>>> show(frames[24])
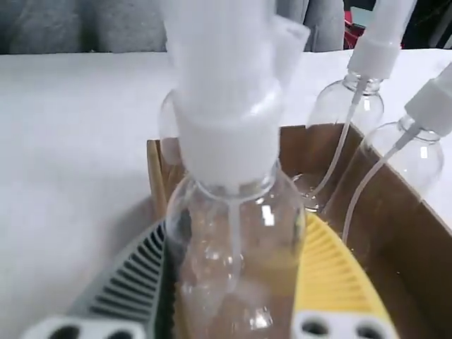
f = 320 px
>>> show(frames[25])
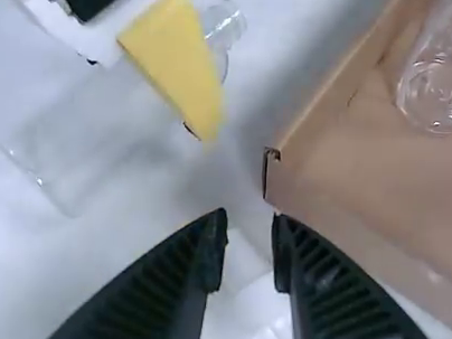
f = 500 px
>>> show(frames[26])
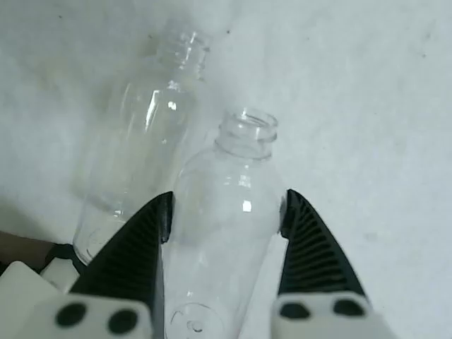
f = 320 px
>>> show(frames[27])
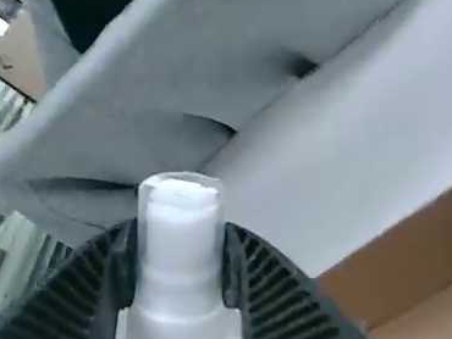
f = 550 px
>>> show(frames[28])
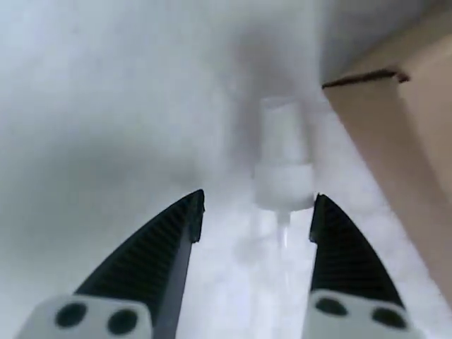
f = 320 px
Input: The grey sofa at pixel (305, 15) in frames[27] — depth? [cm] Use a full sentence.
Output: The grey sofa at pixel (305, 15) in frames[27] lies at roughly 47.9 cm from the camera.
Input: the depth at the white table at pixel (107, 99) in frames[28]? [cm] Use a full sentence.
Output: From where the picture was taken, the white table at pixel (107, 99) in frames[28] is about 13.3 cm away.
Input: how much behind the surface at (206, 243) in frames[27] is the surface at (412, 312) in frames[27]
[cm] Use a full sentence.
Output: The camera's distance to the surface at (412, 312) in frames[27] is greater than its distance to the surface at (206, 243) in frames[27] by 17.6 cm.
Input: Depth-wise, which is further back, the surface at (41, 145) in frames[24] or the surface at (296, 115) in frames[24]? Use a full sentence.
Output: Comparing the surface at (41, 145) in frames[24] with the surface at (296, 115) in frames[24], the object at greater depth is the surface at (296, 115) in frames[24].
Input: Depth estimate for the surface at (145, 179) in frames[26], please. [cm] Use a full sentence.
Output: The z-distance from the camera to the surface at (145, 179) in frames[26] is 17.9 cm.
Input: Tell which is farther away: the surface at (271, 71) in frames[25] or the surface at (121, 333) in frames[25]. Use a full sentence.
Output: Between the surface at (271, 71) in frames[25] and the surface at (121, 333) in frames[25], the greater distance from the camera belongs to the surface at (271, 71) in frames[25].
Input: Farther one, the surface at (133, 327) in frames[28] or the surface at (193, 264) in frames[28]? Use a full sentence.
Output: Of the two, the surface at (133, 327) in frames[28] and the surface at (193, 264) in frames[28], the farther is the surface at (193, 264) in frames[28].
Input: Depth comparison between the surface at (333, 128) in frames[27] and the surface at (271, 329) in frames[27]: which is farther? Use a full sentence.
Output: Comparing the surface at (271, 329) in frames[27] and the surface at (333, 128) in frames[27], the more distant object is the surface at (333, 128) in frames[27].
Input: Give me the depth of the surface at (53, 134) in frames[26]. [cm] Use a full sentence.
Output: From where the picture was taken, the surface at (53, 134) in frames[26] is about 16.6 cm away.
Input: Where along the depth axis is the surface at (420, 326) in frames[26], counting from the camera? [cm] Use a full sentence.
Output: The distance from the camera to the surface at (420, 326) in frames[26] is 24.1 cm.
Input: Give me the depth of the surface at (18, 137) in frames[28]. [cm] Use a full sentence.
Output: The scene depth at the surface at (18, 137) in frames[28] is 13.3 cm.
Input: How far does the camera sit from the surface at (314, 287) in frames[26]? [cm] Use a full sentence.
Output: The distance from the camera to the surface at (314, 287) in frames[26] is 8.8 cm.
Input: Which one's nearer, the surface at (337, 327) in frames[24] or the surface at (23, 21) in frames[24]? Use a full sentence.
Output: Looking at the surface at (337, 327) in frames[24] and the surface at (23, 21) in frames[24], what sits nearer the lens is the surface at (337, 327) in frames[24].
